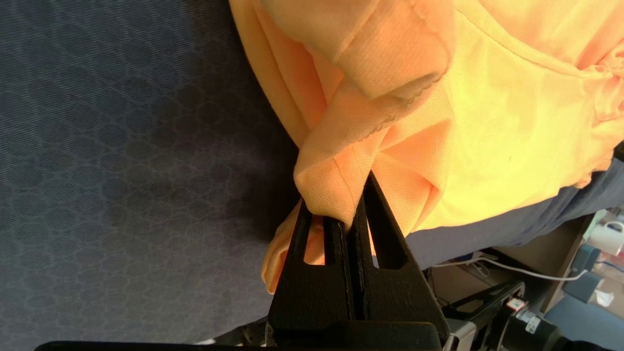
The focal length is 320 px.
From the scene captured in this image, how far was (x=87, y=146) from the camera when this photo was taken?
0.080 meters

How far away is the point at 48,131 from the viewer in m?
0.075

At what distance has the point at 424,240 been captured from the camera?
0.258 meters

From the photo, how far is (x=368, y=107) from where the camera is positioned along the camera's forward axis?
0.080 metres

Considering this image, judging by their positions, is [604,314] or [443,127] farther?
[604,314]

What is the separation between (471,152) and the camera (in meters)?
0.189

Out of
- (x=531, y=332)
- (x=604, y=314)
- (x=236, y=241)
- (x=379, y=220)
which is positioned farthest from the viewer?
(x=604, y=314)

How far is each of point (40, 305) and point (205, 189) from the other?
0.198 feet

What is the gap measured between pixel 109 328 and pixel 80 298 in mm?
23

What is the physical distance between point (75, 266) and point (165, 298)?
0.037 m

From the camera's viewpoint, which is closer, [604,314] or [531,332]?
[531,332]

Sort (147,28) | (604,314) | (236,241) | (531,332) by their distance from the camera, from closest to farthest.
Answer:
(147,28) < (236,241) < (531,332) < (604,314)

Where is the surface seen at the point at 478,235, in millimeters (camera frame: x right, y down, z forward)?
(172, 58, 326)

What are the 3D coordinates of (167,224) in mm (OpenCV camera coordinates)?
(-47, 15, 104)

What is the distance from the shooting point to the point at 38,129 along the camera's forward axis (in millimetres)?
74

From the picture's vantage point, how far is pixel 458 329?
47.0 cm

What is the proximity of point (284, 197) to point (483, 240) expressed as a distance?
0.300m

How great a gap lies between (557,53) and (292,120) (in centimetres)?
21.3

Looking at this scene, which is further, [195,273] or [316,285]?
[195,273]

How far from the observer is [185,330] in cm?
14.9

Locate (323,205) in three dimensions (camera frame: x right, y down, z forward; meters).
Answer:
(0.004, 0.008, 0.097)

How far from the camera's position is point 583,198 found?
16.91 inches

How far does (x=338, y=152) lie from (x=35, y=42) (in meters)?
0.072
